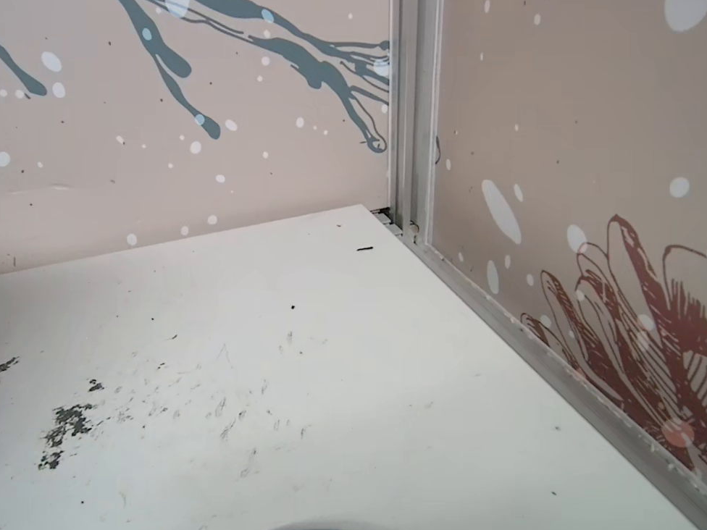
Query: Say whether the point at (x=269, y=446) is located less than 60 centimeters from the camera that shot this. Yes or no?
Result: yes
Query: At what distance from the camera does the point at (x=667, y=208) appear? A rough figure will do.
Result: approximately 28 centimeters
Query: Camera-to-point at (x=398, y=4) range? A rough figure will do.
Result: approximately 48 centimeters
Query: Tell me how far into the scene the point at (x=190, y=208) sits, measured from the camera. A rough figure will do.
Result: approximately 49 centimeters
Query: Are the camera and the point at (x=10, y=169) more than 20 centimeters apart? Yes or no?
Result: yes
